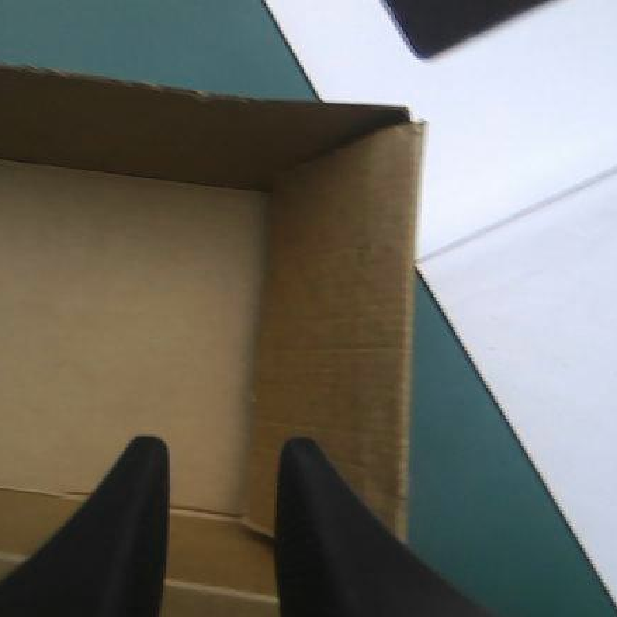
> How far from the tips of my gripper is the box located at (76, 309)?
0.234 metres
